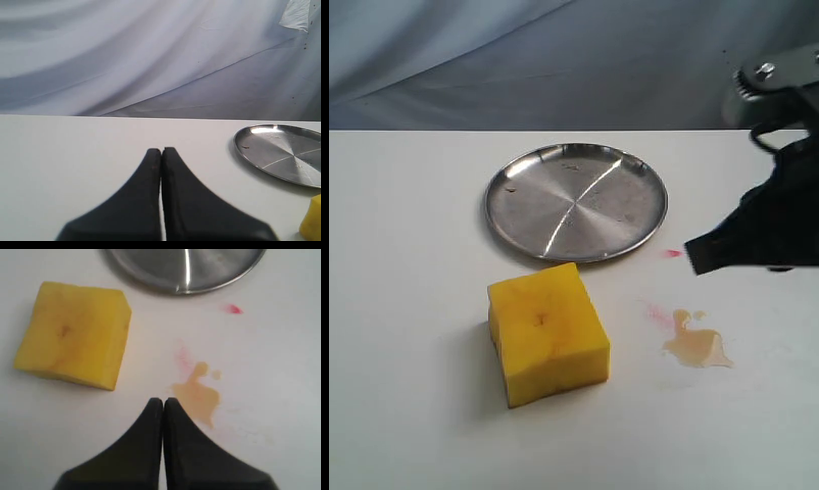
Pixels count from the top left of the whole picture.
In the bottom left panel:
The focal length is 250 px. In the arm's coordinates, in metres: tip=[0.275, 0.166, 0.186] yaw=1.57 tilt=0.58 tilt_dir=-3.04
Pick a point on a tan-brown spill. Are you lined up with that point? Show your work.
Tan-brown spill: at (198, 394)
Going straight down, the gripper lands at: (167, 419)
Gap right in the picture ≈ 0.039 m
Gap up in the picture ≈ 0.032 m
Picture right, in the arm's axes = (cos(yaw), sin(yaw)) = (cos(1.57), sin(1.57)) = (0.001, 1.000)
Picture up, in the arm's axes = (-sin(yaw), cos(yaw)) = (-1.000, 0.001)
Move = gap right · picture right + gap up · picture up = 0.039 · (0.001, 1.000) + 0.032 · (-1.000, 0.001) = (-0.032, 0.039) m
Target = tip + move = (0.275, 0.166) + (-0.032, 0.039) = (0.243, 0.205) m
Length of the move = √((-0.032)² + 0.039²) = 0.050 m
Lined up (within 0.02 m)? 0.050 ≥ 0.02, so no
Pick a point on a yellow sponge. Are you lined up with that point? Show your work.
Yellow sponge: at (76, 334)
Going straight down, the gripper lands at: (167, 419)
Gap right in the picture ≈ -0.103 m
Gap up in the picture ≈ 0.092 m
Picture right, in the arm's axes = (cos(yaw), sin(yaw)) = (cos(1.57), sin(1.57)) = (0.001, 1.000)
Picture up, in the arm's axes = (-sin(yaw), cos(yaw)) = (-1.000, 0.001)
Move = gap right · picture right + gap up · picture up = -0.103 · (0.001, 1.000) + 0.092 · (-1.000, 0.001) = (-0.092, -0.103) m
Target = tip + move = (0.275, 0.166) + (-0.092, -0.103) = (0.183, 0.063) m
Length of the move = √((-0.092)² + (-0.103)²) = 0.138 m
Lined up (within 0.02 m)? 0.138 ≥ 0.02, so no
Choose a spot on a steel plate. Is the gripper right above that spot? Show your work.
Steel plate: at (185, 267)
Going straight down, the gripper lands at: (167, 419)
Gap right in the picture ≈ 0.024 m
Gap up in the picture ≈ 0.221 m
Picture right, in the arm's axes = (cos(yaw), sin(yaw)) = (cos(1.57), sin(1.57)) = (0.001, 1.000)
Picture up, in the arm's axes = (-sin(yaw), cos(yaw)) = (-1.000, 0.001)
Move = gap right · picture right + gap up · picture up = 0.024 · (0.001, 1.000) + 0.221 · (-1.000, 0.001) = (-0.221, 0.024) m
Target = tip + move = (0.275, 0.166) + (-0.221, 0.024) = (0.054, 0.190) m
Length of the move = √((-0.221)² + 0.024²) = 0.222 m
Lined up (within 0.02 m)? 0.222 ≥ 0.02, so no
